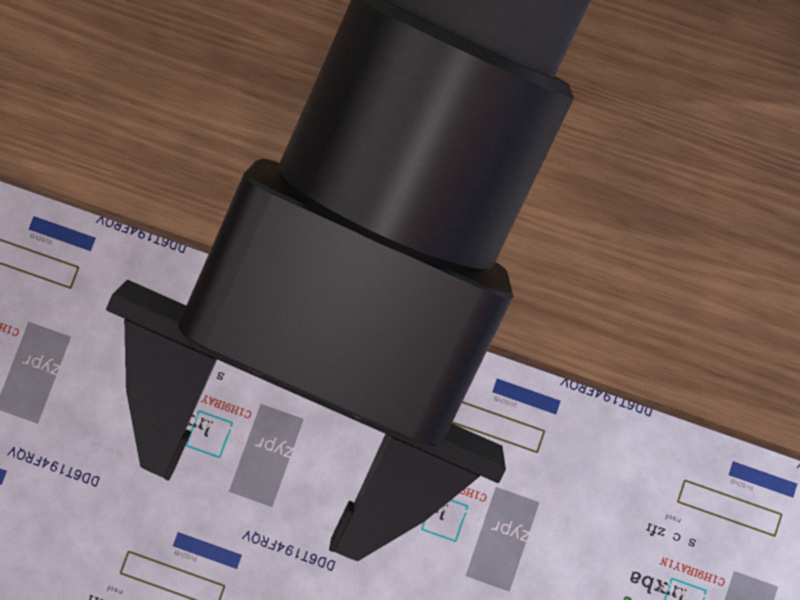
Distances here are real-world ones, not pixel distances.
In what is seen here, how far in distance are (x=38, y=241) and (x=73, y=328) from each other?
10.9 cm

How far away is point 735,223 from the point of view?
0.86 m

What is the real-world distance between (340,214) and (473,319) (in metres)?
0.05

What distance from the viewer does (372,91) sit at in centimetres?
40.9

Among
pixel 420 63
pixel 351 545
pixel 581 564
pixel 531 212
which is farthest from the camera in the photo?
pixel 581 564

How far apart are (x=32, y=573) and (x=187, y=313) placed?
1.27 m

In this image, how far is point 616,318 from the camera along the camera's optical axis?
85.4 cm

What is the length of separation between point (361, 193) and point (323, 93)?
0.112ft

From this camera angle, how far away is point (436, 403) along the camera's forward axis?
1.424ft

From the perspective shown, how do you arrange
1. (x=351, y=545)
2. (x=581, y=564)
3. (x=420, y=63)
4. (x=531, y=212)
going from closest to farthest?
(x=420, y=63) → (x=351, y=545) → (x=531, y=212) → (x=581, y=564)

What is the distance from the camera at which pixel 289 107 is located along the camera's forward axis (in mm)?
868

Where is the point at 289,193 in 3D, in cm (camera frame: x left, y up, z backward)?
(3.3, 3.1, -42.7)

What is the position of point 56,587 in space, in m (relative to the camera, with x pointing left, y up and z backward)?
(0.382, -0.319, -1.614)

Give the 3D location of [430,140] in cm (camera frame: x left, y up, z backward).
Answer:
(-0.9, 4.5, -40.6)

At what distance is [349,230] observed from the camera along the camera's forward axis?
422 mm

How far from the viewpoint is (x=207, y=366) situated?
0.45 metres

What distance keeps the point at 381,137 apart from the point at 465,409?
1.25 m

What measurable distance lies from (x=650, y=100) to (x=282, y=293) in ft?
1.62

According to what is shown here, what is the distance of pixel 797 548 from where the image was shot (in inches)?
63.85

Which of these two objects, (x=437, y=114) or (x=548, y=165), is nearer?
(x=437, y=114)

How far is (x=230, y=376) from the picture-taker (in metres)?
1.64
